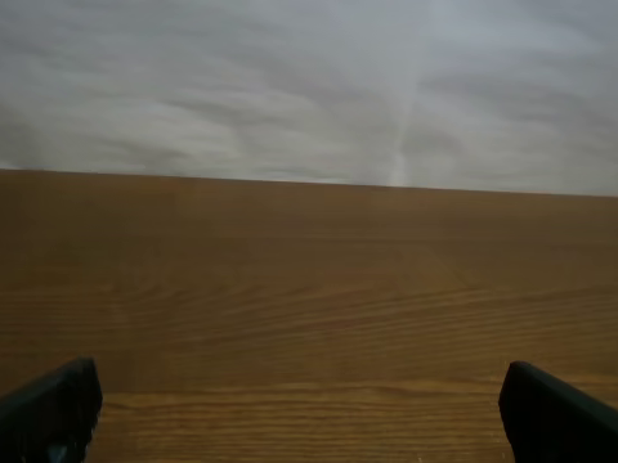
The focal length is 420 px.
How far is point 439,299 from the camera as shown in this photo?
0.431 metres

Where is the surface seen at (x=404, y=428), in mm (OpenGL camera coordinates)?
(67, -138, -293)

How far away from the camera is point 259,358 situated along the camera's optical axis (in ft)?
1.091

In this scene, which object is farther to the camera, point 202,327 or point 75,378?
point 202,327

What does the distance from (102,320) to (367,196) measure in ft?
1.373

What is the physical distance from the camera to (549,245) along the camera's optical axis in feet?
1.865

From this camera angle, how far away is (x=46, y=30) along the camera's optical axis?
499 millimetres

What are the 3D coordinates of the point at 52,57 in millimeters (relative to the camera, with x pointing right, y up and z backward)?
(-326, 222, -515)

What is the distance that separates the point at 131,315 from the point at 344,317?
0.190 meters

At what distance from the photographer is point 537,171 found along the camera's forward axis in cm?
71.6

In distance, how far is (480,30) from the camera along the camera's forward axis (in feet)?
1.909

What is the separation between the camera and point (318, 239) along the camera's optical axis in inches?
20.05

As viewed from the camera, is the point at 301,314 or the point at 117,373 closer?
the point at 117,373

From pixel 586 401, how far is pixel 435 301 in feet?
1.195

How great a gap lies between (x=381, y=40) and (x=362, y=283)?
1.122 feet

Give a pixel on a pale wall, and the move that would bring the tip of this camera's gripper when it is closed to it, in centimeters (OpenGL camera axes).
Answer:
(304,77), offset (-0.3, 24.9, -48.2)

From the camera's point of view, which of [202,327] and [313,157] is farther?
[313,157]

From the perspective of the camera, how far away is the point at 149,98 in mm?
560
